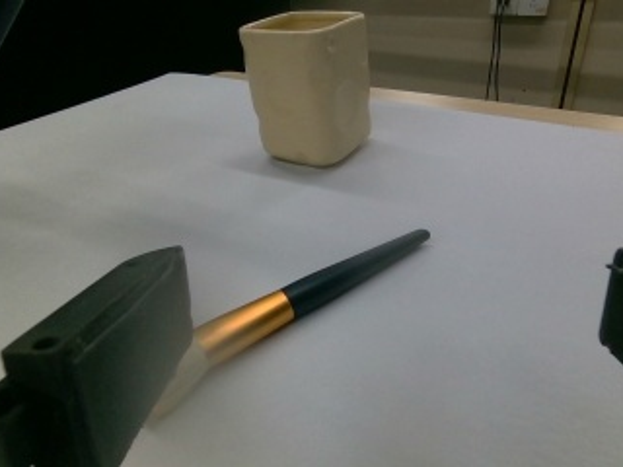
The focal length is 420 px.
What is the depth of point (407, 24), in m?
1.477
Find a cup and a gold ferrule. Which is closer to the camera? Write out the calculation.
Cup: pixel (306, 45), depth ≈ 29.6 cm
Gold ferrule: pixel (240, 327), depth ≈ 20.2 cm
Depths: 20.2 < 29.6
Closer to the camera: gold ferrule
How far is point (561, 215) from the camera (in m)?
0.279
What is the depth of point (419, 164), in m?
0.352
